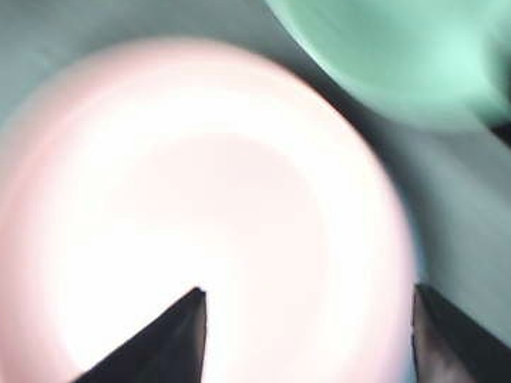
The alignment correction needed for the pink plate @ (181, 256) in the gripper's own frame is 6.1 centimeters to the left and 8.7 centimeters down.
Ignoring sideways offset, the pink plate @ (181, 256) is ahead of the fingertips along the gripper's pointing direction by 16.7 centimeters.
